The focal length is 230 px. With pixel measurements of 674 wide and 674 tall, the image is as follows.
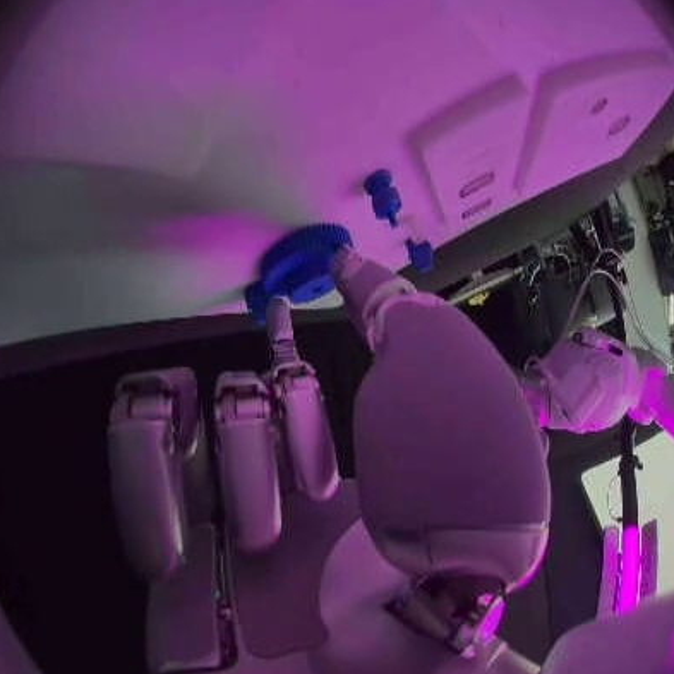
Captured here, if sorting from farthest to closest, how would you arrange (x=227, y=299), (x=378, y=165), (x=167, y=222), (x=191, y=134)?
(x=227, y=299) > (x=378, y=165) > (x=167, y=222) > (x=191, y=134)

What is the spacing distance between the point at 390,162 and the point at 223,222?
2.95 inches

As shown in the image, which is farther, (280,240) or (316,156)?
(280,240)

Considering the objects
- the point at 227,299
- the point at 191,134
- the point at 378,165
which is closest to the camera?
the point at 191,134

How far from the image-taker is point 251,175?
0.072 metres

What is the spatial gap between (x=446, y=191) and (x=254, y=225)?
4.36 inches

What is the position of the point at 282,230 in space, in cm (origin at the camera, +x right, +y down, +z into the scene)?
(-2.7, -4.3, 11.0)

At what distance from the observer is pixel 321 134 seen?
6.7 centimetres

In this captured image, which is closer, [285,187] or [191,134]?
[191,134]

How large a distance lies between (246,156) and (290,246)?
0.053 meters

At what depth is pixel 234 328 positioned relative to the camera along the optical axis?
235mm

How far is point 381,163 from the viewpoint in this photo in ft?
0.298

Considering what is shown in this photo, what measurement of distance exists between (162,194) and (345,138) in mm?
65

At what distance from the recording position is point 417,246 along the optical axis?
18.5 cm

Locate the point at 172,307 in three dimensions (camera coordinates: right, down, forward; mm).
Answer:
(-105, -16, 125)

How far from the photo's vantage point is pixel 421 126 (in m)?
0.074

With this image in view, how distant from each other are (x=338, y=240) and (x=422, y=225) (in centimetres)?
8.4

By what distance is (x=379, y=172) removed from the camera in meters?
0.095

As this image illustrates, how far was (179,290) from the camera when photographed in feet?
0.372

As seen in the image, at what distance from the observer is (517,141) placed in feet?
0.278

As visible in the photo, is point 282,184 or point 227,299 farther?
point 227,299

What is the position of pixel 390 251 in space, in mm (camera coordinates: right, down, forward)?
(47, -61, 196)

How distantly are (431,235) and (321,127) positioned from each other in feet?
0.522
